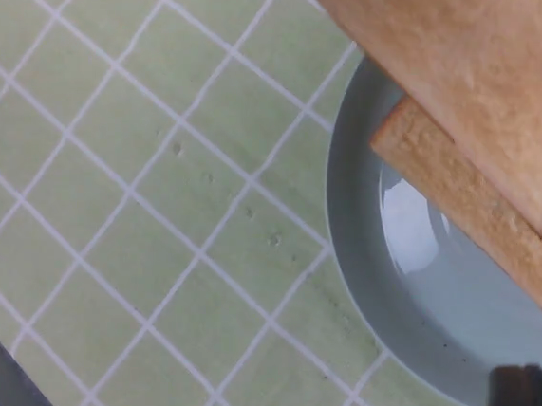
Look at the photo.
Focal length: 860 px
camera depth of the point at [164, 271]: 15.5 inches
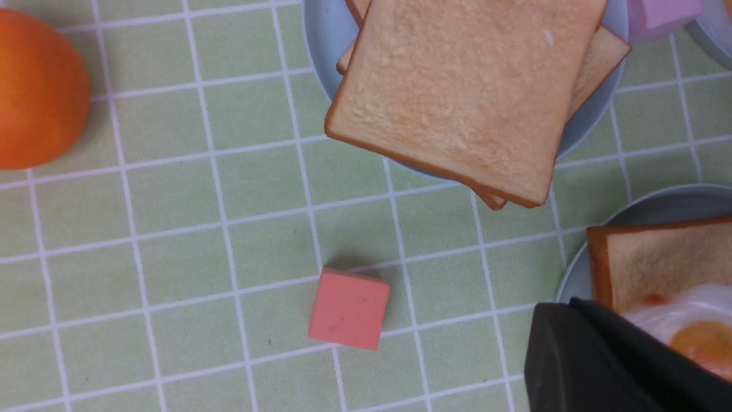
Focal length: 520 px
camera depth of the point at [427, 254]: 11.9 inches
